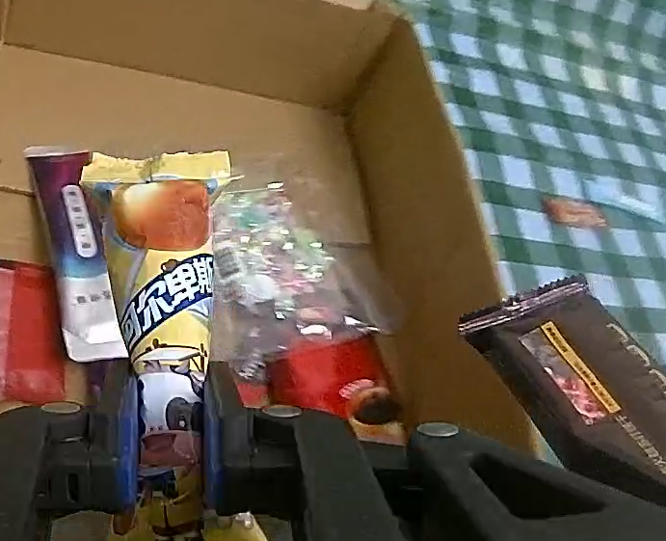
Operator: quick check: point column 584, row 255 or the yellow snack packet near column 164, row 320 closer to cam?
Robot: yellow snack packet near column 164, row 320
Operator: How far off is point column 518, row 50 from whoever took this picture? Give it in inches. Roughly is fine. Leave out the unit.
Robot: 30
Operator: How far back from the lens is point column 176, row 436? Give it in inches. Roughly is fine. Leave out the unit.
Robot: 5
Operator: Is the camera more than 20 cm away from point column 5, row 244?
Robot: yep
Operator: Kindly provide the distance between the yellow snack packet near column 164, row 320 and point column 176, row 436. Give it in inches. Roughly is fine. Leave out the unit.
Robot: 1
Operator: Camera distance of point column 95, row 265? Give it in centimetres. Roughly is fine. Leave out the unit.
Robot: 35
